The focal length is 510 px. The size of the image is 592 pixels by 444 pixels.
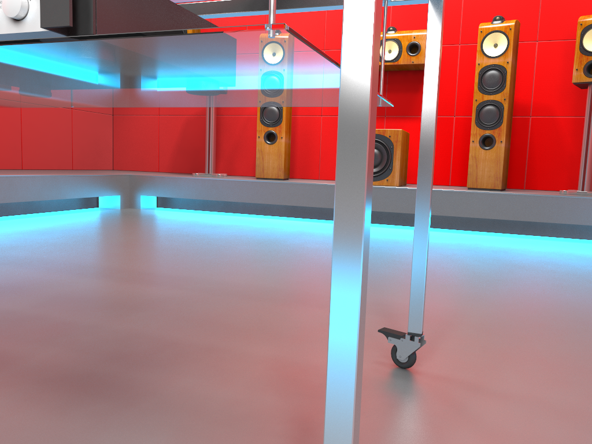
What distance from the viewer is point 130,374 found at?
0.88m

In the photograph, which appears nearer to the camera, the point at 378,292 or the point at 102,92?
the point at 102,92

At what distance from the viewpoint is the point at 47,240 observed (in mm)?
2226

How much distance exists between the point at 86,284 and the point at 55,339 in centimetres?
47

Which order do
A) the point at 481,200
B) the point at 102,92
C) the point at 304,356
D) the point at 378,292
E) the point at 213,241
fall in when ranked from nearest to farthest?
the point at 102,92, the point at 304,356, the point at 378,292, the point at 213,241, the point at 481,200

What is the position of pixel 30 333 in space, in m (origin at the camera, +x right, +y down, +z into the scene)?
(-0.55, 0.23, 1.06)

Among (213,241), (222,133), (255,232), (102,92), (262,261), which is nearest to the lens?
(102,92)

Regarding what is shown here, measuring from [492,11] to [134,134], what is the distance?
3.09 meters

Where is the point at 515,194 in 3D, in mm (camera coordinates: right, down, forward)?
(1228, -153, 2861)

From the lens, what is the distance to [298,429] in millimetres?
715

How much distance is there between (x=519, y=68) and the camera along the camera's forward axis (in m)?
3.51

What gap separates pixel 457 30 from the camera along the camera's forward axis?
362 centimetres

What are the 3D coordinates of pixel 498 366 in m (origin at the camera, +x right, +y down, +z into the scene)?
(0.38, 0.27, 0.98)

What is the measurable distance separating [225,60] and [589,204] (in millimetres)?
2742

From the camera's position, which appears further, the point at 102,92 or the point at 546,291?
the point at 546,291

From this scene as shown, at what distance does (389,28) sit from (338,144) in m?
3.48

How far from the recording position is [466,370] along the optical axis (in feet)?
3.11

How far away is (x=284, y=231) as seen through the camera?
110 inches

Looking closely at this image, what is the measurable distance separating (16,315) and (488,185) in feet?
8.94

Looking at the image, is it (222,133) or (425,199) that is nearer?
(425,199)

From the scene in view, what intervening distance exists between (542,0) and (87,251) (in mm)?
3258

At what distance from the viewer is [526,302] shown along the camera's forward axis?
147 cm

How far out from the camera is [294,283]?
1590mm
